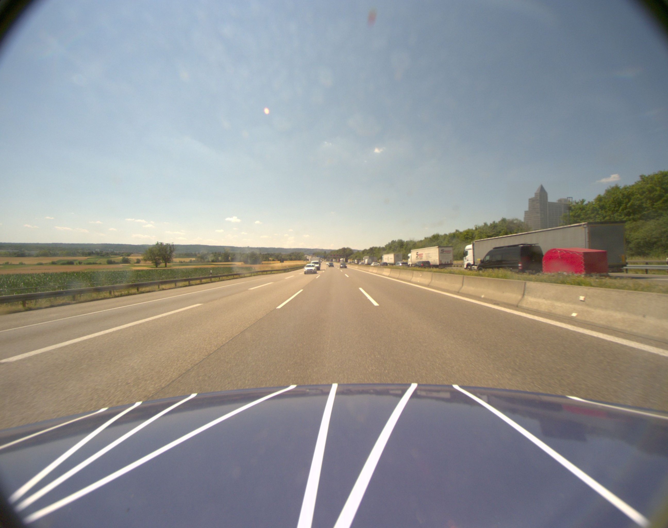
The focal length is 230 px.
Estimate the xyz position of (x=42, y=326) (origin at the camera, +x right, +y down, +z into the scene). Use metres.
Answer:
(-9.59, 1.95, 7.68)

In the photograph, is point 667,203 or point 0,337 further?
point 667,203

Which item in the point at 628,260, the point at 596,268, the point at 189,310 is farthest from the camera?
the point at 628,260

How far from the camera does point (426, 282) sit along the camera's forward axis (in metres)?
14.7

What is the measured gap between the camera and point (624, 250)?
16.2 meters

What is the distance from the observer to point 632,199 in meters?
32.5

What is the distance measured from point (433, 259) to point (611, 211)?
82.5 feet

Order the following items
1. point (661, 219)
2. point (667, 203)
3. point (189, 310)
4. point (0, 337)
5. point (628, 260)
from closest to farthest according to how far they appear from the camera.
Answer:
point (0, 337), point (189, 310), point (628, 260), point (661, 219), point (667, 203)

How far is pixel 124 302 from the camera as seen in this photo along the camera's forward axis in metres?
12.9

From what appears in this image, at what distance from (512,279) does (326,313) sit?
794 centimetres

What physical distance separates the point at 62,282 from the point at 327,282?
952 inches

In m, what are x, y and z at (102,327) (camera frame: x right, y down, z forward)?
(-7.09, 1.86, 7.15)

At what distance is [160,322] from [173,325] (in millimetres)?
847

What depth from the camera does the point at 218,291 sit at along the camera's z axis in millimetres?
16049

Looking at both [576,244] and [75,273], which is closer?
[576,244]

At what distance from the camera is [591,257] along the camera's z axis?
13285mm

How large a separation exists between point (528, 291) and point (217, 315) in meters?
10.1

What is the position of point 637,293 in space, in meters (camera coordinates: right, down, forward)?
(7.26, 0.65, 5.63)

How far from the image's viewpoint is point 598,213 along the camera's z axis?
123 feet

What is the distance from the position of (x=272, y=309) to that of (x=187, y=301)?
6040 mm

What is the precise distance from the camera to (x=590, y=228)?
16309 millimetres

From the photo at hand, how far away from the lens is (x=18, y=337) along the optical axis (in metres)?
6.36

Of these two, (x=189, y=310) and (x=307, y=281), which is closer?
(x=189, y=310)
